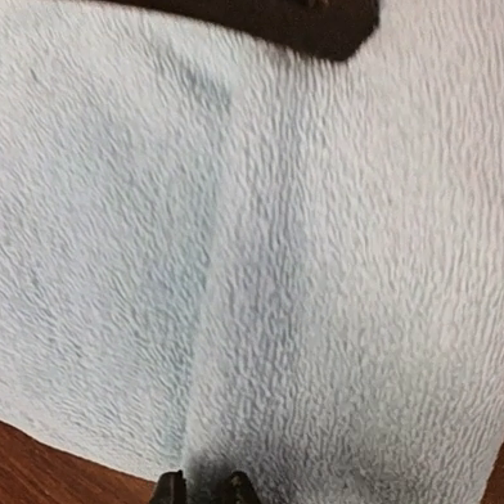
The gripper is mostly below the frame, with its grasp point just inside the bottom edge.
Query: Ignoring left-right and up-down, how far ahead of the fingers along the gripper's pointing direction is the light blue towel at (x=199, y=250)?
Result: Still 3.5 centimeters.
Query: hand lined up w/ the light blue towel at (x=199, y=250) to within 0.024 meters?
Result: No
